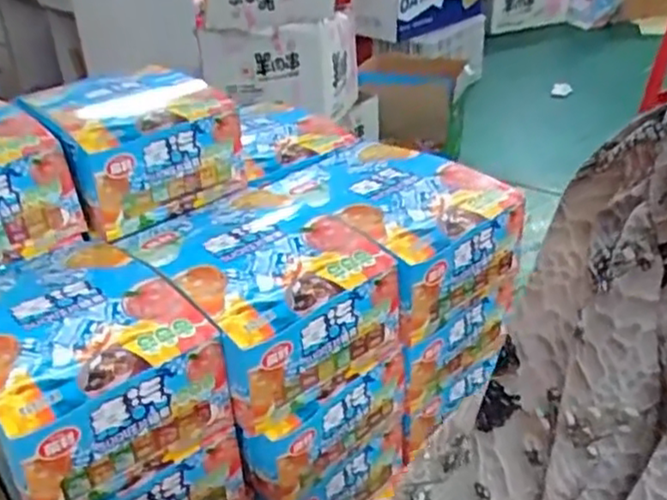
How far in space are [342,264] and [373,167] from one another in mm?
171

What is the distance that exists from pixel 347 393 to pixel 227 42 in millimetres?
1584

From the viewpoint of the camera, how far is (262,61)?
70.67 inches

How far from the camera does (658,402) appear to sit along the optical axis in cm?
23.4

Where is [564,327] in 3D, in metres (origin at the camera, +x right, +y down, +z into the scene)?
(0.089, 0.030, 0.273)

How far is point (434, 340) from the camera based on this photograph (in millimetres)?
612

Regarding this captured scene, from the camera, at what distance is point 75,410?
0.410m

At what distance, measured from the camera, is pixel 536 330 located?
279 millimetres

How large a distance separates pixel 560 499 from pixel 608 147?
0.410 feet

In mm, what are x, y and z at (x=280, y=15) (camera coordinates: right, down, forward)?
(-143, -625, 1813)

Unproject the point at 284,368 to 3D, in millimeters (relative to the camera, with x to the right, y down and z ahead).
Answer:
(-36, 86, 491)

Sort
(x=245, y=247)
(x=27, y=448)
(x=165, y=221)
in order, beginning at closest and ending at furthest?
1. (x=27, y=448)
2. (x=245, y=247)
3. (x=165, y=221)

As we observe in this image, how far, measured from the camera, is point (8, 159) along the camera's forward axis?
1.748 ft

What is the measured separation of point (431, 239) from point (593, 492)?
1.119 feet

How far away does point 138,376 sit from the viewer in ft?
1.424

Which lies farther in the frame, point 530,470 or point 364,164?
point 364,164

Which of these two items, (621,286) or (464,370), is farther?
(464,370)

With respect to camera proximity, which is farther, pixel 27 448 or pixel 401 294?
pixel 401 294

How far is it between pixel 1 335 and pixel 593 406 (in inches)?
15.06

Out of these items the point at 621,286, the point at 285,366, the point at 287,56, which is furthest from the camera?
the point at 287,56

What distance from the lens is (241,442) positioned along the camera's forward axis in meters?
0.531

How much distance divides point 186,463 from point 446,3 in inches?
100.20

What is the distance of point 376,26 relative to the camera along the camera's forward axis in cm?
275.3
